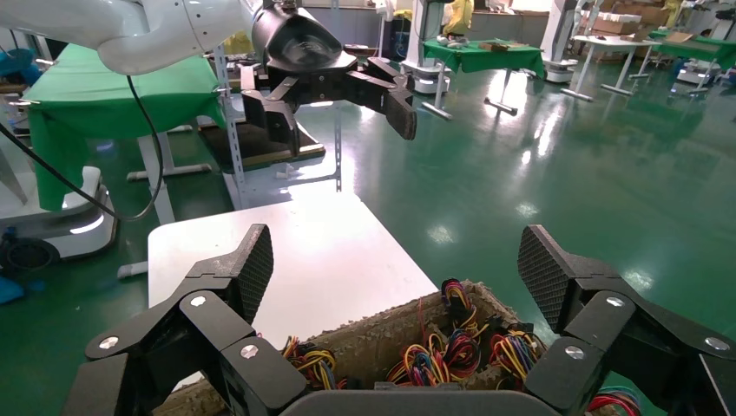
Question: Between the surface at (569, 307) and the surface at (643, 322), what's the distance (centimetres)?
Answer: That's roughly 2.0 centimetres.

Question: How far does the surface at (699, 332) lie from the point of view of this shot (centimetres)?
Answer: Its depth is about 8.7 centimetres.

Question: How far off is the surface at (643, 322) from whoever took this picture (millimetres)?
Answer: 94 millimetres, roughly.

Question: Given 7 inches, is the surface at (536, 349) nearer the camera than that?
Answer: No.

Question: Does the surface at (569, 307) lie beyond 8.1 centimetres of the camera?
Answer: Yes.

